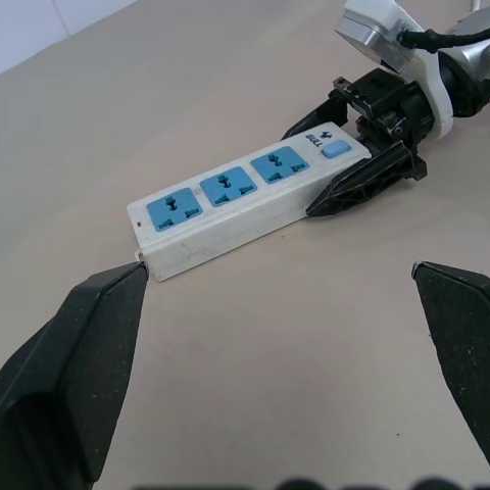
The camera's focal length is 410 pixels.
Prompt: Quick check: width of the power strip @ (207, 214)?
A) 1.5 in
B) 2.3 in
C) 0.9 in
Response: B)

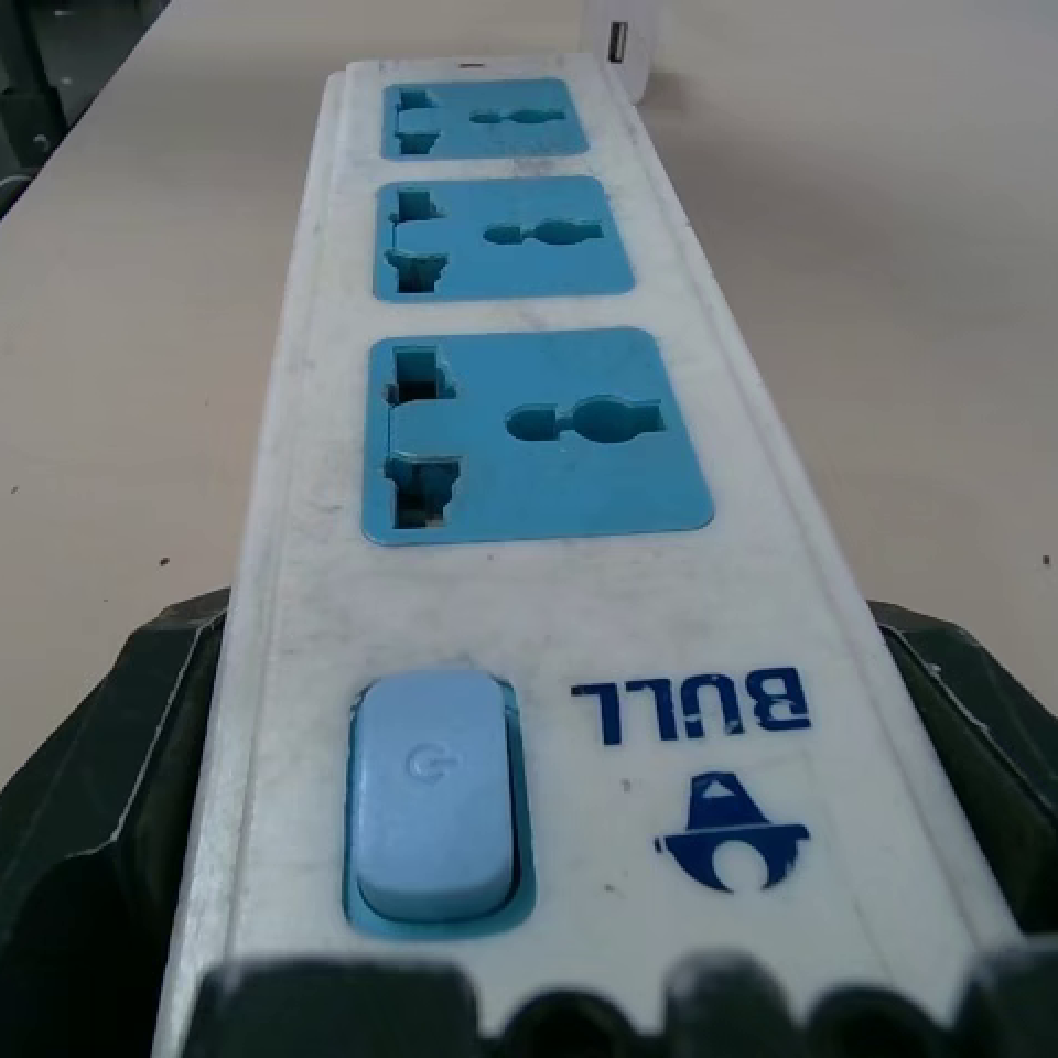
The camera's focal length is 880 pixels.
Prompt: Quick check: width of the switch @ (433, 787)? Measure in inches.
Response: 0.4 in.

